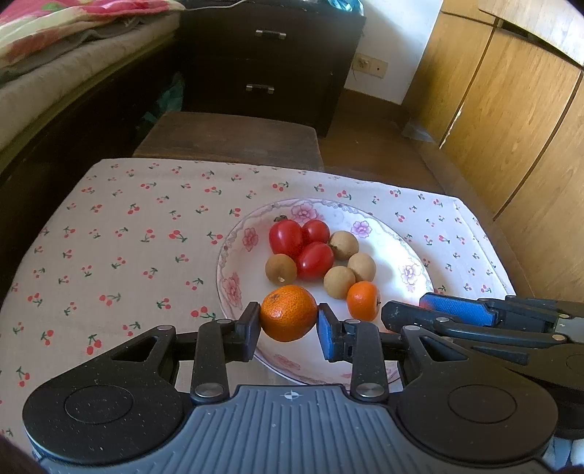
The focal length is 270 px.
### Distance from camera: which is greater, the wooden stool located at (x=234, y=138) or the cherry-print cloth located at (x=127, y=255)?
It's the wooden stool.

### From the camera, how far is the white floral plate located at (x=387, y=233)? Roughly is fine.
That's 0.26 metres.

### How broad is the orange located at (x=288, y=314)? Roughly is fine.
About 0.03 metres.

